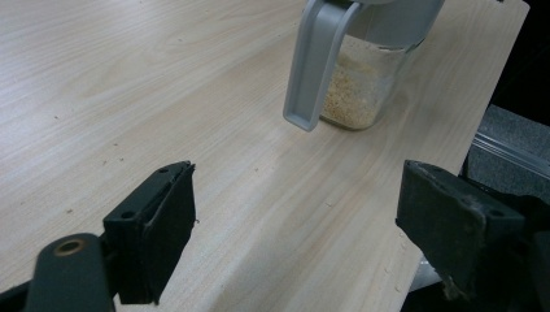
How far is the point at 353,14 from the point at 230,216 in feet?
0.391

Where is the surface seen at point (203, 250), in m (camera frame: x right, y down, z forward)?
(-0.037, 0.048, 0.143)

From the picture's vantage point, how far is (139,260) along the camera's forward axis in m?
0.065

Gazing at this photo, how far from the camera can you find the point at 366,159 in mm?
191

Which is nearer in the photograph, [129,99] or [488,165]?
[129,99]

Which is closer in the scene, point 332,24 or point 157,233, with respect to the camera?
point 157,233

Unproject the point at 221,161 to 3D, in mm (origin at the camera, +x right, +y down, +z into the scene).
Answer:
(-34, 3, 180)

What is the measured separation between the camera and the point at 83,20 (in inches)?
10.76

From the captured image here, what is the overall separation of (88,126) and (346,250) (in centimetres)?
18.3

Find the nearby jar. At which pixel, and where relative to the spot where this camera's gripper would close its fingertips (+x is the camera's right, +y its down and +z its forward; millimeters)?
(362, 83), offset (45, -52, 61)

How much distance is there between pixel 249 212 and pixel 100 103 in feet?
0.460

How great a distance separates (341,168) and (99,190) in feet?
0.481

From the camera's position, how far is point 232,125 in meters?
0.201

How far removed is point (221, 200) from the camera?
0.163m

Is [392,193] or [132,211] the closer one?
[132,211]

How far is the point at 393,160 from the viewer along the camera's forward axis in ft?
0.630

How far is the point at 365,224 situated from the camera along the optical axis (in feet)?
0.526

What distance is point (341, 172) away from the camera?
0.597 ft
